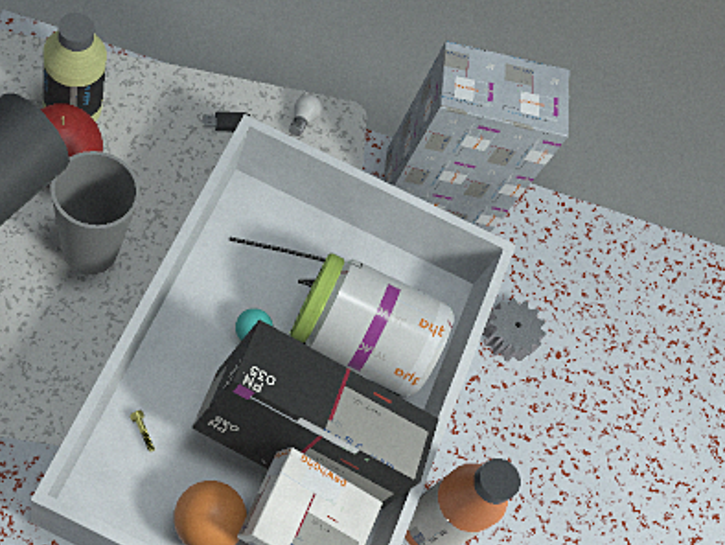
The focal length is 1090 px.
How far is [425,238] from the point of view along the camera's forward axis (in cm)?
98.3

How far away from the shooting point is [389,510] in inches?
34.46

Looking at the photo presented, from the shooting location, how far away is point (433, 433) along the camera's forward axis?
82.5 centimetres

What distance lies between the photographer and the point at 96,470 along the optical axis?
0.85m

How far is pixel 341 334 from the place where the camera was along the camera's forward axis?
0.88m

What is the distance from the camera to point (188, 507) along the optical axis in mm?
805

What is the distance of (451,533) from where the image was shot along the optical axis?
0.83m

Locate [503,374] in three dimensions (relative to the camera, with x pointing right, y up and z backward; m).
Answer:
(0.124, -0.092, -0.987)

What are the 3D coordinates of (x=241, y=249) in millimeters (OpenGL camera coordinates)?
(-108, 20, -968)

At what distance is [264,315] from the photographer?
0.91 m

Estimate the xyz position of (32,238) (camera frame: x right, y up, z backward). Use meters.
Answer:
(-0.286, 0.030, -0.921)

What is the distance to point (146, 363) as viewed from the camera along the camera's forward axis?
896mm
